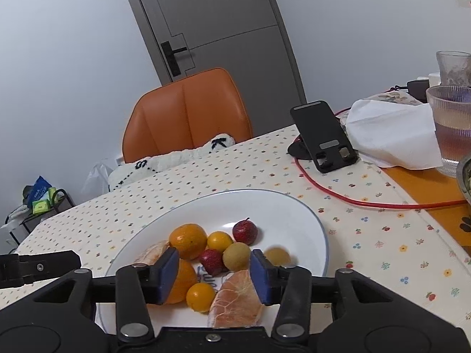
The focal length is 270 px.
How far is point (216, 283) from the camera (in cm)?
23.2
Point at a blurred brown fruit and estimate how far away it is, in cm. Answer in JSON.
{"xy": [277, 256], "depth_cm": 20.9}
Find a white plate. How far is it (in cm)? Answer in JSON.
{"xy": [309, 218], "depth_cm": 21.6}
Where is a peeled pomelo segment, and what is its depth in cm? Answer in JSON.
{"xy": [237, 299], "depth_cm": 18.6}
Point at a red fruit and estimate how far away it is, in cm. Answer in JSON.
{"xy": [212, 260], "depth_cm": 23.3}
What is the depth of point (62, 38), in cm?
134.9
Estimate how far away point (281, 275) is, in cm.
9.5
